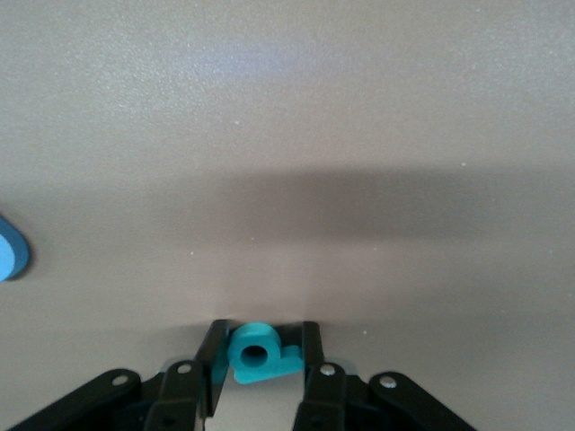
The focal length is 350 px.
From where this photo was taken, how far away is pixel (484,139)? Use centimeters. No need to be exact. Reply in plain English.
It's roughly 14 centimeters from the lens.
How much distance separates the camera from the round bowl near (258,353)? Use centimeters. No need to be exact. Reply in plain English.
Approximately 16 centimeters.
Tell me the distance between the round bowl near (258,353) and pixel (532,306). Use centimeters. No need to be exact. Reply in plain English.
Around 12 centimeters.
depth of pixel (420,185)
Use centimeters. No need to be exact. Reply in plain English.
About 14 centimeters.
How far away from the viewer does pixel (306,266) sit? Use centimeters. No need to be exact. Reply in plain English.
Somewhere near 15 centimeters.
How far away does pixel (532,306) sit from the point where this was shot? Use centimeters. No need to be exact. Reply in plain English.
About 15 centimeters.
